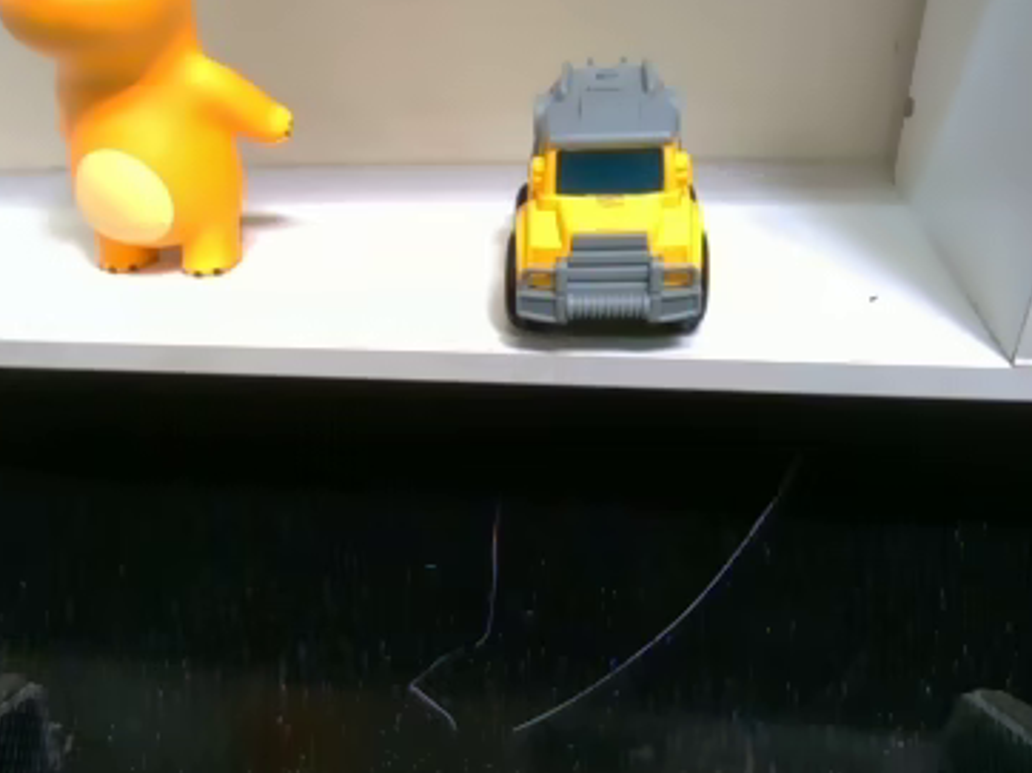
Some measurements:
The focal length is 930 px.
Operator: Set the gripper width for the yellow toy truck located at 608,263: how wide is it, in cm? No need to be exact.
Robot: 5
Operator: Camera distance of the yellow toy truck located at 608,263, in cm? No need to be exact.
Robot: 27
